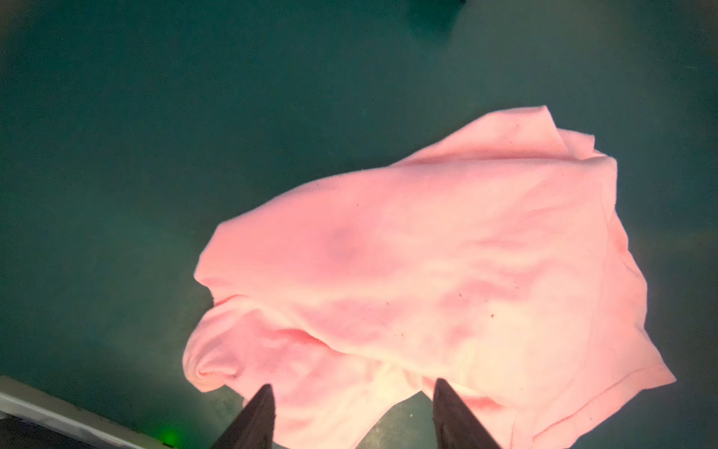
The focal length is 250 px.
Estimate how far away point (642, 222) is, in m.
0.282
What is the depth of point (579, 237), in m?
0.218
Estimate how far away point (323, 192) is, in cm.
18.8
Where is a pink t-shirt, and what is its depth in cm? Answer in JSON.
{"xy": [427, 272], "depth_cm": 19.6}
